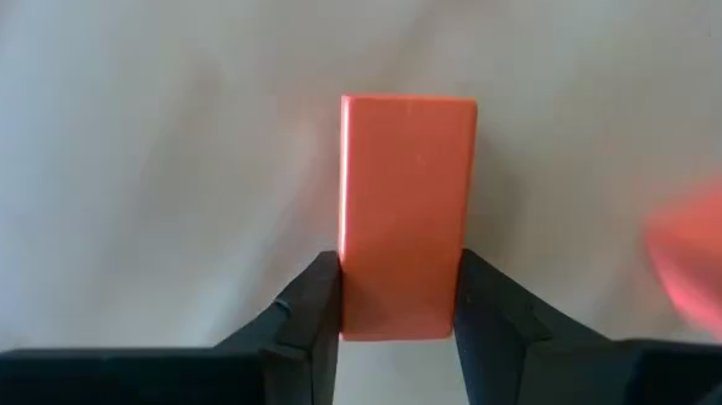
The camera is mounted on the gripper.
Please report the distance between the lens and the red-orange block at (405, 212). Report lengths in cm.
9.1 cm, roughly.
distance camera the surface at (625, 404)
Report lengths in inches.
Somewhere near 1.7 in.
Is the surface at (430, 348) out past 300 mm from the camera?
no
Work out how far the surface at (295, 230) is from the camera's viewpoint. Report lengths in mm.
About 113 mm from the camera.
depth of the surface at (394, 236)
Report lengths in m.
Somewhere near 0.092 m.
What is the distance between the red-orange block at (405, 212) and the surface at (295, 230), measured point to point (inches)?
Best guess: 1.5 in.
